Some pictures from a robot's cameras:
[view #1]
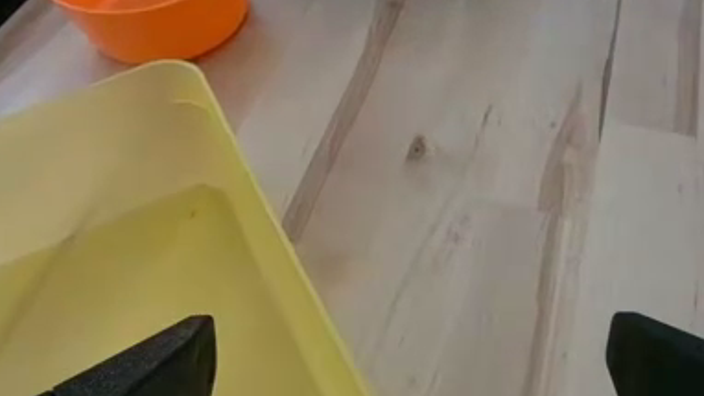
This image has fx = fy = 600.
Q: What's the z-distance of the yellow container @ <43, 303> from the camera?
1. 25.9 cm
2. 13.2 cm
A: 1
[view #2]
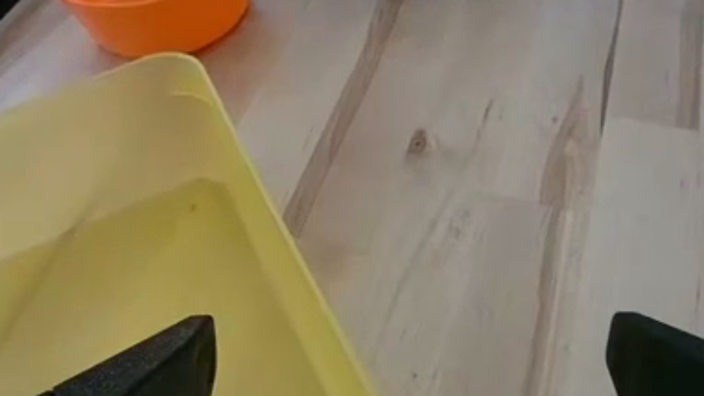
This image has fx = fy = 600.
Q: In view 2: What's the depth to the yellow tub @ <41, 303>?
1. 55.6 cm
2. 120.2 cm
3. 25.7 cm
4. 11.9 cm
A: 3
